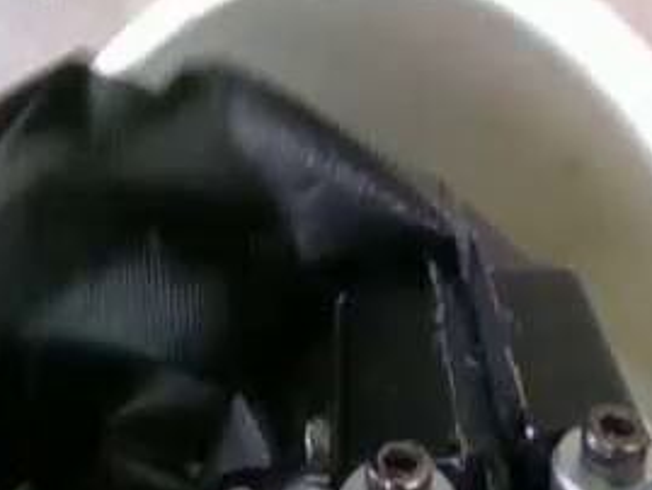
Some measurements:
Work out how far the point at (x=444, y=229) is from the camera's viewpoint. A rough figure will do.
129 millimeters
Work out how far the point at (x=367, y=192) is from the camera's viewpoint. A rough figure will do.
133 millimeters
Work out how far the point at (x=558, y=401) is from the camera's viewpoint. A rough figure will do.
98 millimeters
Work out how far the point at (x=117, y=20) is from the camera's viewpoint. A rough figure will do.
518 millimeters
